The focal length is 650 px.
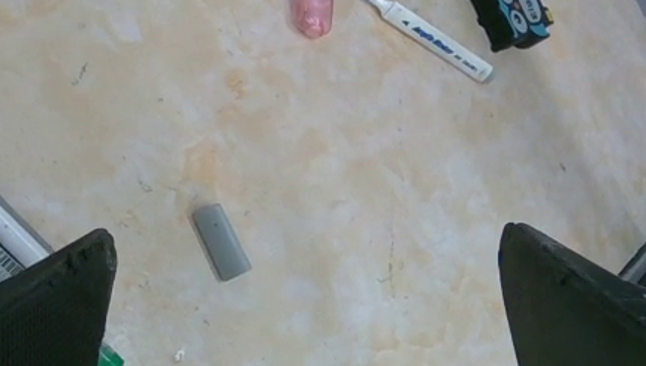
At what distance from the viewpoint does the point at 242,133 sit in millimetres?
295

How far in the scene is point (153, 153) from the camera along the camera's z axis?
26.4 centimetres

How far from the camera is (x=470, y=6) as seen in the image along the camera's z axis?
0.450 metres

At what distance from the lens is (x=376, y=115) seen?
0.354 meters

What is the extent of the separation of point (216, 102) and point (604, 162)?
13.27 inches

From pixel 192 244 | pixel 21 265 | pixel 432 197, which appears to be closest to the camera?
pixel 21 265

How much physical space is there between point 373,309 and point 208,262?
8.9 centimetres

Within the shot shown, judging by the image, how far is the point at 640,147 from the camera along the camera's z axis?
548 millimetres

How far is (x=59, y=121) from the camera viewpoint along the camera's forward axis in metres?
0.243

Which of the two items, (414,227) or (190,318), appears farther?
(414,227)

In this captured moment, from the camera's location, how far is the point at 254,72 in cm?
31.0

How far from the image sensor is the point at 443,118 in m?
0.391

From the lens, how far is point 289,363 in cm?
27.3

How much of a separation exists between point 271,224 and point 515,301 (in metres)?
0.163

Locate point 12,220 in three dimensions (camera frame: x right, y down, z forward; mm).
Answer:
(-103, 12, 213)

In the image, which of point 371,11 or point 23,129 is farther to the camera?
point 371,11

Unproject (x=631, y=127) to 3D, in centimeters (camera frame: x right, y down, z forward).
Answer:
(26.1, -4.7, 54.8)

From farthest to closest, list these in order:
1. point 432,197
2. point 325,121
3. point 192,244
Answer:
1. point 432,197
2. point 325,121
3. point 192,244

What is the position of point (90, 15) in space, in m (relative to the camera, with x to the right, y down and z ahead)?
(-0.097, -0.070, 0.264)

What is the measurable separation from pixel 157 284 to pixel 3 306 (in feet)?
0.511

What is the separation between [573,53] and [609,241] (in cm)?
16.0

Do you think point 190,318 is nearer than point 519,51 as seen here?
Yes

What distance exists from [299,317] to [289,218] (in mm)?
44
